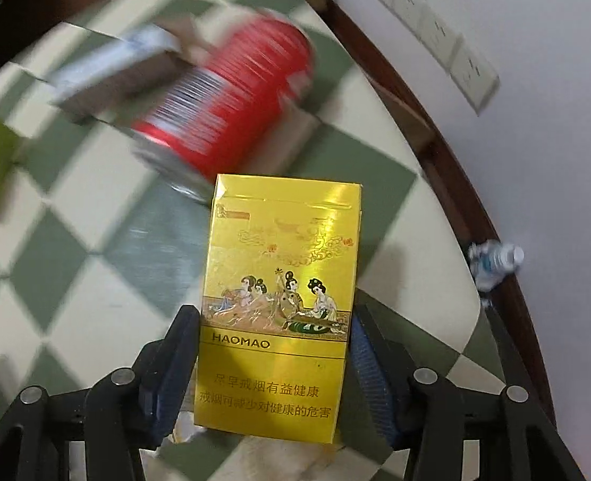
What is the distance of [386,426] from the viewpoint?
0.07m

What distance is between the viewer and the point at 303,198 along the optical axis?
117 mm

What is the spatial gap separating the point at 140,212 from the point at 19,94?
0.27m

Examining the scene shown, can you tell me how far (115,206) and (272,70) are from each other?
141mm

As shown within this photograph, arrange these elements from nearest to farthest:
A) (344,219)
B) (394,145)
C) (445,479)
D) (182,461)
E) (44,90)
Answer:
1. (445,479)
2. (344,219)
3. (182,461)
4. (394,145)
5. (44,90)

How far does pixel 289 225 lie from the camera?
11.5 cm

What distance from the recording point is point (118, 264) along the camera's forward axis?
195 mm

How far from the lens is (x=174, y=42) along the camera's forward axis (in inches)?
8.32

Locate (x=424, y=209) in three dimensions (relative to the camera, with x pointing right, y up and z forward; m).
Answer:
(0.080, 0.019, 0.193)

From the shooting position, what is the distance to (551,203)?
383mm

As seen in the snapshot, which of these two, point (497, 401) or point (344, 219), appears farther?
point (344, 219)

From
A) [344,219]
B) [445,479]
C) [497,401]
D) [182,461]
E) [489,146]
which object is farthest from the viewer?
[489,146]

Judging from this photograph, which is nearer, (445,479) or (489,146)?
(445,479)

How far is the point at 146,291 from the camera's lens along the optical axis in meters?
0.19

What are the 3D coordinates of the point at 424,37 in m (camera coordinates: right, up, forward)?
(0.242, 0.365, 0.483)

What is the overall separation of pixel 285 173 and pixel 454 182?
54.3 cm

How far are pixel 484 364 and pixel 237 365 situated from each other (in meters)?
0.15

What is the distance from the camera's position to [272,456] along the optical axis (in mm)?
162

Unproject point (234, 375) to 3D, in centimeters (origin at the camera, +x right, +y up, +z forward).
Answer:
(-2.1, -4.7, 10.7)

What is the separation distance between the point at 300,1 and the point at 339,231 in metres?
0.26

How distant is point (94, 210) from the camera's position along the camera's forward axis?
0.677ft

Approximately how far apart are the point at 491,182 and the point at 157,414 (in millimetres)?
611

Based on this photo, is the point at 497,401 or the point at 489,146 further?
the point at 489,146
